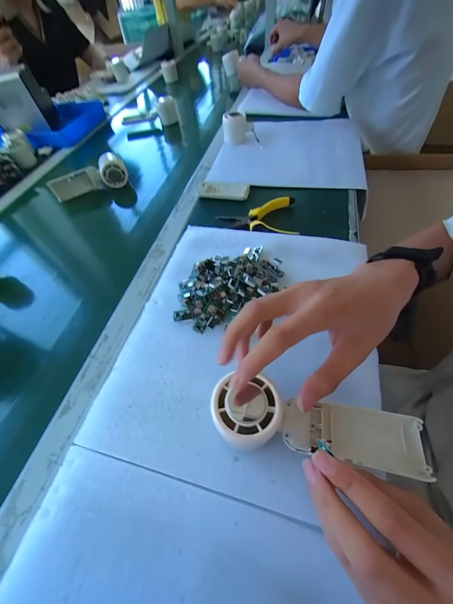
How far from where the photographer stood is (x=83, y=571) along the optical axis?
0.605ft

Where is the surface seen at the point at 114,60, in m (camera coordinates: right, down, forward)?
(-0.451, -0.974, 0.995)

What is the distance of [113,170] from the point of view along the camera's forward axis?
0.54 meters

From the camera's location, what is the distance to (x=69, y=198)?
0.56 meters

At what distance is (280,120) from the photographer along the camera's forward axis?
0.68 m

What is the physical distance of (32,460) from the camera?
26.2 centimetres

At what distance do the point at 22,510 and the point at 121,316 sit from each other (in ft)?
0.72

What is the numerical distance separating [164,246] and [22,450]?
0.98m

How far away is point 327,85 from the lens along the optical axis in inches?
24.38

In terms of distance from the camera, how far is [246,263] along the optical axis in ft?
1.06

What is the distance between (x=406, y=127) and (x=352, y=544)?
0.87 meters

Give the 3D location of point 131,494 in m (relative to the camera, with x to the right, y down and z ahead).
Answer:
(-0.080, 0.163, 0.208)

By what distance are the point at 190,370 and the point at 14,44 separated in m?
1.15

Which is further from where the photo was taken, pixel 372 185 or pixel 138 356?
pixel 372 185

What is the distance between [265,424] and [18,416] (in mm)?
1122

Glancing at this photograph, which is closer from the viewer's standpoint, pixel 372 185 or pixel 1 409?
pixel 372 185

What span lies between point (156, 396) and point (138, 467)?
6.0 centimetres

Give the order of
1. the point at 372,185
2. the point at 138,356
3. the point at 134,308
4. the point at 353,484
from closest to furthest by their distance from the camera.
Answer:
the point at 353,484 → the point at 138,356 → the point at 134,308 → the point at 372,185

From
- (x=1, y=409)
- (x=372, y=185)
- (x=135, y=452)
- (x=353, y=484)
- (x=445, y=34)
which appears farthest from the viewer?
(x=1, y=409)

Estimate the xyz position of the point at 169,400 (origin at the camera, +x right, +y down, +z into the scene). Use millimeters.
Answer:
(-57, 99, 249)

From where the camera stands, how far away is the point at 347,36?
446mm

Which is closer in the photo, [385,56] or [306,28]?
[385,56]

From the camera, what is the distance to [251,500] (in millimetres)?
200
